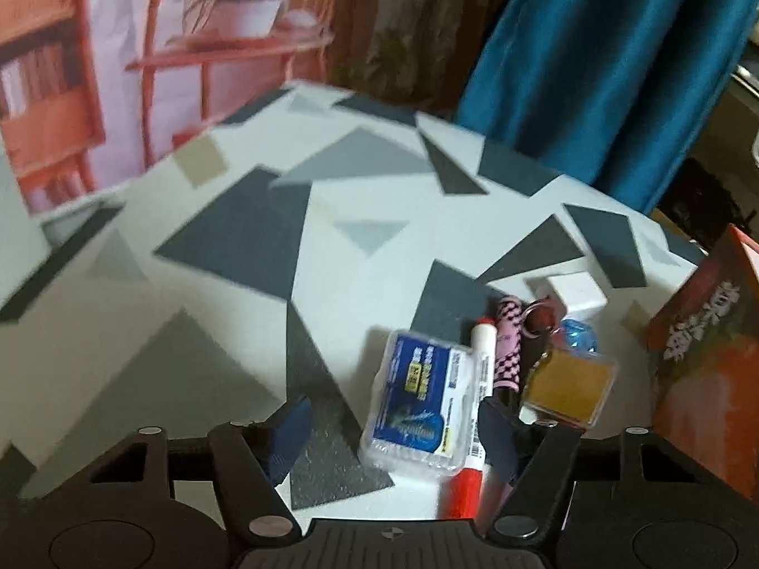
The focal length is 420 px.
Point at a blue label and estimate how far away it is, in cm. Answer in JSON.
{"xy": [408, 420], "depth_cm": 20.2}
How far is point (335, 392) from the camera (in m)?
0.23
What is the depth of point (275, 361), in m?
0.23
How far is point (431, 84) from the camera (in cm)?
108.5
